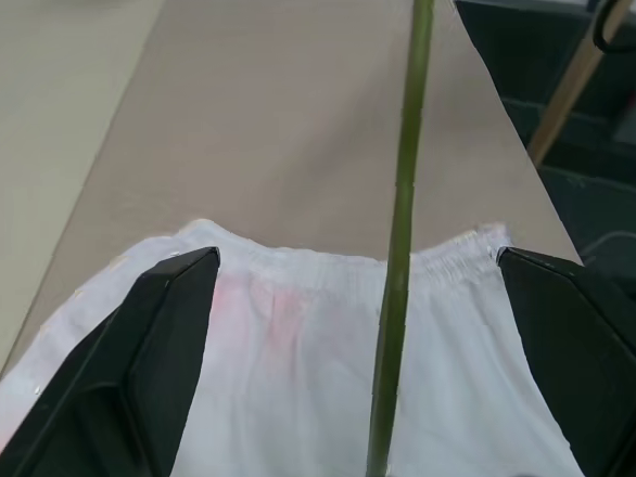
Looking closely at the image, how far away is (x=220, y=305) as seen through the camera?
266 millimetres

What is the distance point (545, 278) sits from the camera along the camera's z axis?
0.086 metres

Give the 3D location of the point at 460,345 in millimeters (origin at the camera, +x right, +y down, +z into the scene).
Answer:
(84, 64, 255)

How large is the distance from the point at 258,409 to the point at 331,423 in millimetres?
38

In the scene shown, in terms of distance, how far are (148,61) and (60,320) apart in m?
0.329

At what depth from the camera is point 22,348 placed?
25.4 centimetres

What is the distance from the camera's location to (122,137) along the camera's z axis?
0.382 m

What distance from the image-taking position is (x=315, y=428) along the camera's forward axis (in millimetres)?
217

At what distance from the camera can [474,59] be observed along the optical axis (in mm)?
481

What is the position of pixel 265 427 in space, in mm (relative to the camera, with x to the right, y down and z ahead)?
(-27, 96, 217)

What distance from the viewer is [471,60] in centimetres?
48.0

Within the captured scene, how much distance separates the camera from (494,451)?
218 millimetres

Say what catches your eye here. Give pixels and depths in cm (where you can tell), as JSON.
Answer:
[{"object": "shorts", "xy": [295, 413], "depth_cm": 22.1}, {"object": "wire", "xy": [399, 249]}]

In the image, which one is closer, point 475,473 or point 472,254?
point 475,473

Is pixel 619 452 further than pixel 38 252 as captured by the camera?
No

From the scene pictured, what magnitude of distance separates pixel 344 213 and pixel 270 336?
12.0 centimetres

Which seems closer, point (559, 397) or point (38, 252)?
point (559, 397)

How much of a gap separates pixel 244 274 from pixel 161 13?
0.425 m
